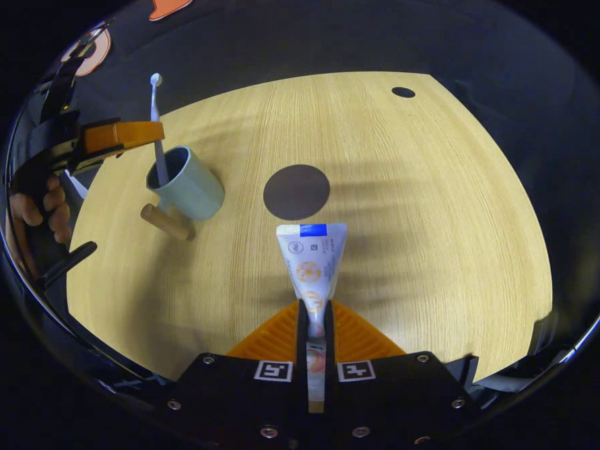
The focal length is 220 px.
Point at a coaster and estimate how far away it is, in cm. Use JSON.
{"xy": [296, 192], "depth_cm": 28.4}
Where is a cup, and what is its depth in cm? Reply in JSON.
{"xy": [185, 184], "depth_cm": 22.0}
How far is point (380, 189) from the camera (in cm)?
26.7
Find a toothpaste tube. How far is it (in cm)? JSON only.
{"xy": [312, 261], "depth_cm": 13.4}
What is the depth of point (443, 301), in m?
0.188
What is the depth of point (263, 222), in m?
0.270
